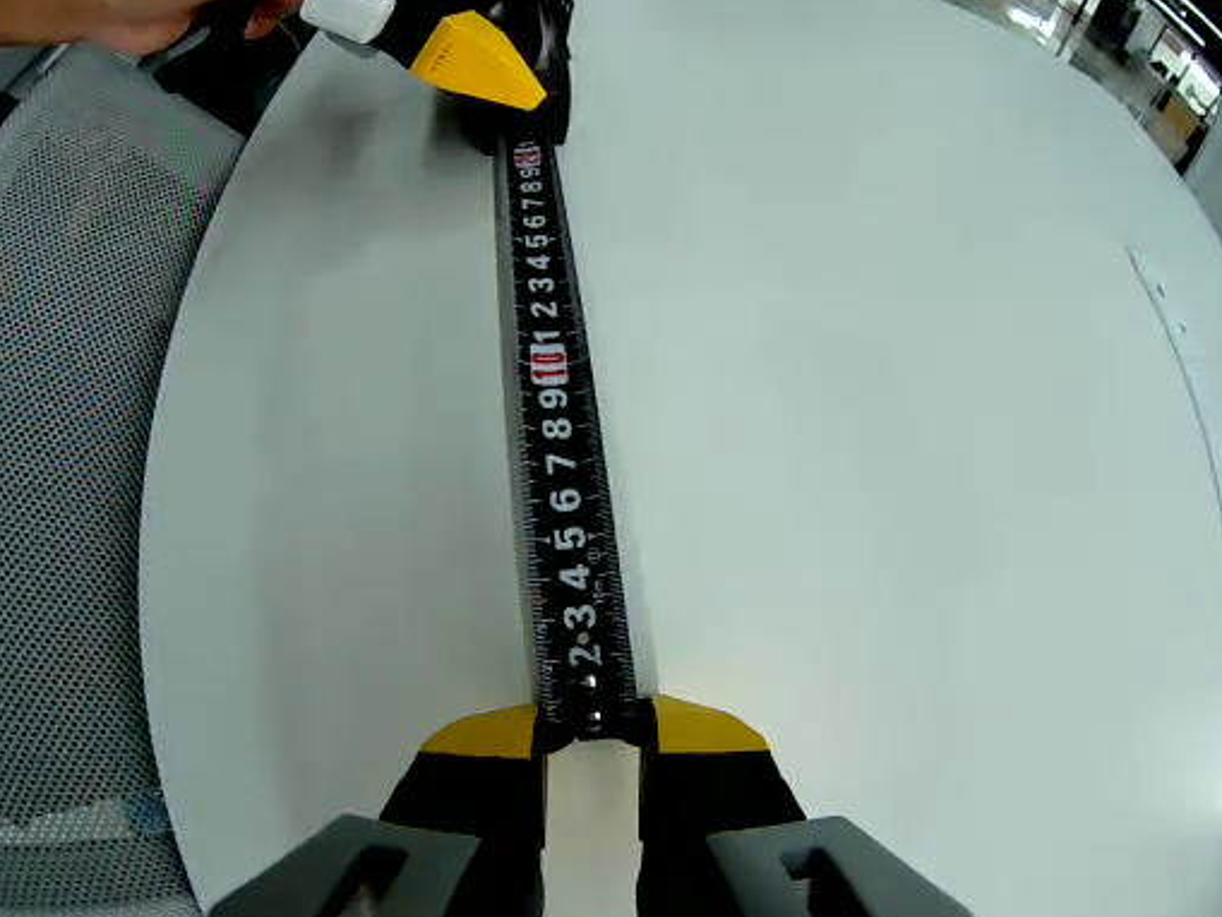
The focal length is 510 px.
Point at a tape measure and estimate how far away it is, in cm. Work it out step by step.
Location: (572, 572)
Opposite edges: (515, 445), (601, 434)
Span in pixels = √((601 − 515)² + (445 − 434)²) = 87 px
Physical span ≈ 2.2 cm
Distance from the camera = focal length × physical span / span in pixels = 510 × 2.2 / 87 = 12.9 cm
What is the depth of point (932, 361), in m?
0.147
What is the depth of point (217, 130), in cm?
21.8
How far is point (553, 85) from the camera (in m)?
0.169
